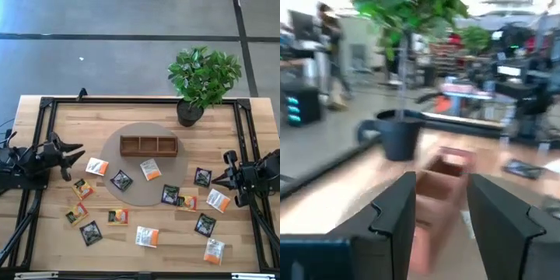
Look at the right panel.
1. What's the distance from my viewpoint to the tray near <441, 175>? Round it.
The depth is 17 in.
